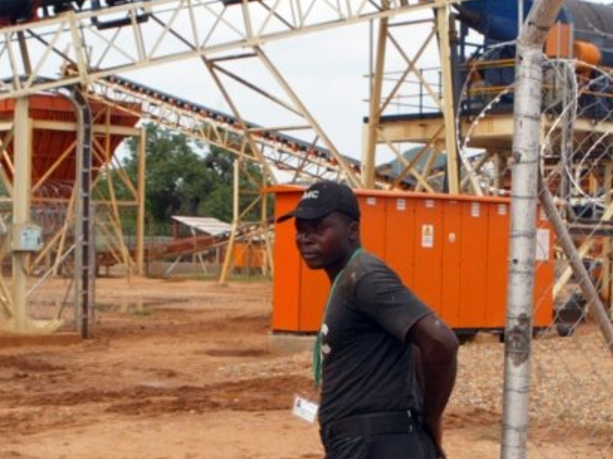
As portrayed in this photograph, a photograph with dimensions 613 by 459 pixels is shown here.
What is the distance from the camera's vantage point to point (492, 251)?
64.9 feet

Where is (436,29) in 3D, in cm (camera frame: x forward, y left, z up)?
(2397, -230, 356)

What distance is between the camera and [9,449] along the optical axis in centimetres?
1136

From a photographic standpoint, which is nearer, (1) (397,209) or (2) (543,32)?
(2) (543,32)

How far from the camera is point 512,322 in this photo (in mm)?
4180

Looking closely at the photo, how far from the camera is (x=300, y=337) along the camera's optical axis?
18.7m

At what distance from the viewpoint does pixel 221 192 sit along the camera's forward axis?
2790 inches

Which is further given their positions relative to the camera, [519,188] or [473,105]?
[473,105]

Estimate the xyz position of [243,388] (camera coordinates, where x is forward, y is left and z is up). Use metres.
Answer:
(15.73, 0.74, -1.87)

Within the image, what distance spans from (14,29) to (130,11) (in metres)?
1.93

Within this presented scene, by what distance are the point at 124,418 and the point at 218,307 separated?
19.6 metres

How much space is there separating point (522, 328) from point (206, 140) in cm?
3586

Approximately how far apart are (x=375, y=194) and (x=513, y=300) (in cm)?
1425

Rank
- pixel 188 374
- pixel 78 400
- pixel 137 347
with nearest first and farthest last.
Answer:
pixel 78 400 < pixel 188 374 < pixel 137 347

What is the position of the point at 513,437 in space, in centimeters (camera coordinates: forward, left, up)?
(415, -65, -65)

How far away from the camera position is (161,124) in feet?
129

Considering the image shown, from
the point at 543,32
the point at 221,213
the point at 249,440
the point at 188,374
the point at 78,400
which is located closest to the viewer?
the point at 543,32

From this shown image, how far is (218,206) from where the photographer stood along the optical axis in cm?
7007

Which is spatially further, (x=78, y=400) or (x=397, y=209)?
(x=397, y=209)

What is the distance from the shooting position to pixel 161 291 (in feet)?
132

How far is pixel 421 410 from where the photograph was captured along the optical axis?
14.4 feet

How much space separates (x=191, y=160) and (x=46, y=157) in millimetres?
42001

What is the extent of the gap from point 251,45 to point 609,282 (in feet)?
25.1
